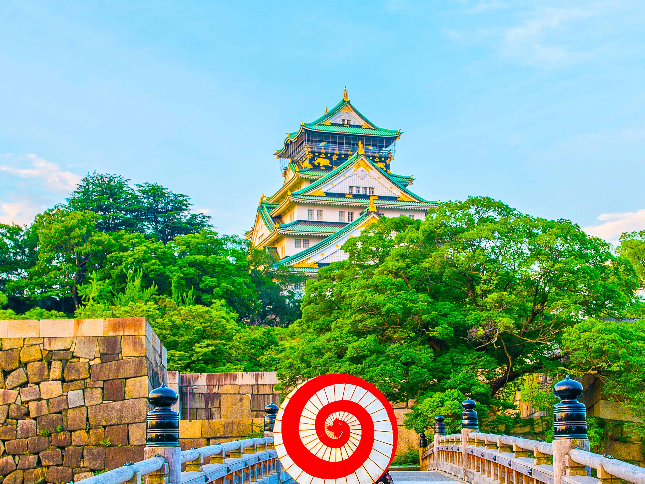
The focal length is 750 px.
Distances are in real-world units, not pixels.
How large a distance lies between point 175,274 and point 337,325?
1208 cm

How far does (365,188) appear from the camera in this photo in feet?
161

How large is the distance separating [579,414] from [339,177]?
1673 inches

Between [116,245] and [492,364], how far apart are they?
19061 millimetres

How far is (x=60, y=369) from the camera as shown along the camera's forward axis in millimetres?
13598

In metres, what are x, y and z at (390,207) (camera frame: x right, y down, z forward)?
(4.33, -2.12, 47.42)

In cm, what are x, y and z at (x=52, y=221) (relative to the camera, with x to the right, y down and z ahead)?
(-1155, -84, 3260)

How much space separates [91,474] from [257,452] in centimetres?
325

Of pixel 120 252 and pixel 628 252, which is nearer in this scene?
pixel 628 252

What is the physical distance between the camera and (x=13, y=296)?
3338 cm

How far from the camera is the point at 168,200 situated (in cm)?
4184

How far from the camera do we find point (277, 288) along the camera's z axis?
37853mm

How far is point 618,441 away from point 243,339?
480 inches

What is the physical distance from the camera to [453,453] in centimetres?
1540

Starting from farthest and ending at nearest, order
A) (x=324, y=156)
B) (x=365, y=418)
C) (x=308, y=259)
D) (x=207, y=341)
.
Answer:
1. (x=324, y=156)
2. (x=308, y=259)
3. (x=207, y=341)
4. (x=365, y=418)

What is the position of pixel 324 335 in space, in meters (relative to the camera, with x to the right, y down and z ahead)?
(0.06, 2.49, 19.76)

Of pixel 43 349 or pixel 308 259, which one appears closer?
pixel 43 349

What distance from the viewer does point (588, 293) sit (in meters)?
18.2

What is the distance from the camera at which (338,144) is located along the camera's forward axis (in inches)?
2132

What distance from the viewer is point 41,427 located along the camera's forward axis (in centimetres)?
1339

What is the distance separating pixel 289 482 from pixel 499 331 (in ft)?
22.3

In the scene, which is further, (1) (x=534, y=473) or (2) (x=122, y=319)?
(2) (x=122, y=319)

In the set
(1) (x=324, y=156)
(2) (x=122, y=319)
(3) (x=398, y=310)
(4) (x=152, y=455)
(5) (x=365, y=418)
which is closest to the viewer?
(5) (x=365, y=418)
